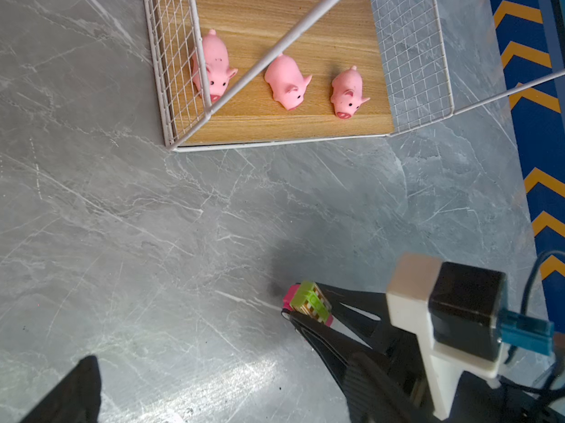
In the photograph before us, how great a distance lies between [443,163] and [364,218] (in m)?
0.201

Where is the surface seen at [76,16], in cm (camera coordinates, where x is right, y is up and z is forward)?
(-15.8, 14.2, 20.6)

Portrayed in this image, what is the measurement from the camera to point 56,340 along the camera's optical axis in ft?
0.615

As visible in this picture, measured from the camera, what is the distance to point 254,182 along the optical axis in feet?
0.976

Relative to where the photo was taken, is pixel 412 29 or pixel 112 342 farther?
pixel 412 29

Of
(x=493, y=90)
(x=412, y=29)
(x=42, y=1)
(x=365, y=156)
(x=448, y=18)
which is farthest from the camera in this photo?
(x=493, y=90)

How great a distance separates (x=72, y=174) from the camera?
0.199 metres

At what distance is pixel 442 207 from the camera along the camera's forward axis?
19.53 inches

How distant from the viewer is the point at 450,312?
0.160 meters

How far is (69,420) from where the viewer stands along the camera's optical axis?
6.7cm

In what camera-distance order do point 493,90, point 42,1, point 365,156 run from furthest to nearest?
point 493,90 > point 365,156 > point 42,1

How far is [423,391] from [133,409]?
0.197 metres

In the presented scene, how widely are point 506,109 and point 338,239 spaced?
511mm

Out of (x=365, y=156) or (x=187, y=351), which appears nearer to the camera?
(x=187, y=351)

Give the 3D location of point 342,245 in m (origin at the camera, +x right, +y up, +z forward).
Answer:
(0.064, -0.035, 0.365)

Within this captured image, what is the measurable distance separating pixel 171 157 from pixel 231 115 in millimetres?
66

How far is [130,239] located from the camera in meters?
0.221

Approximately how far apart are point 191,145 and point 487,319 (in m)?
0.213

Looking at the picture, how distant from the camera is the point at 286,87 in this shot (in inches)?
11.19

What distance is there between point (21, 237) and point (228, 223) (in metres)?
0.158

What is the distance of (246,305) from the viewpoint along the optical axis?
28.1 centimetres

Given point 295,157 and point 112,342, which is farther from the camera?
point 295,157

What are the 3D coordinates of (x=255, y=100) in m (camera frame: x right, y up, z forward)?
(-0.028, 0.100, 0.288)
